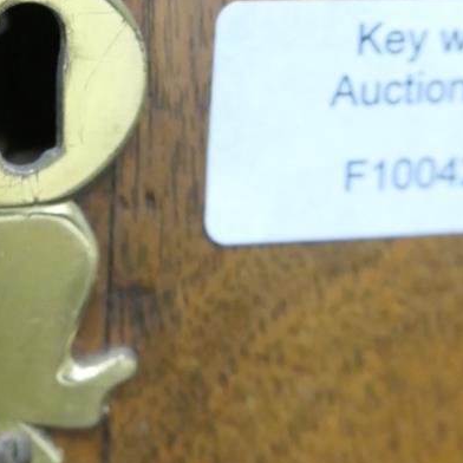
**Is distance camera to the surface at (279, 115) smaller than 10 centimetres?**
No.

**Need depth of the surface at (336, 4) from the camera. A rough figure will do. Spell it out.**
Twenty-three centimetres.

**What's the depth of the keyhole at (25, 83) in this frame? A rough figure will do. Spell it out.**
Twenty-three centimetres.

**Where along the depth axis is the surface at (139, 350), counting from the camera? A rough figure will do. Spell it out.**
Twenty-four centimetres.

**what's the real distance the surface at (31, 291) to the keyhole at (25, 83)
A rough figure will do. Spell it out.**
Two centimetres.

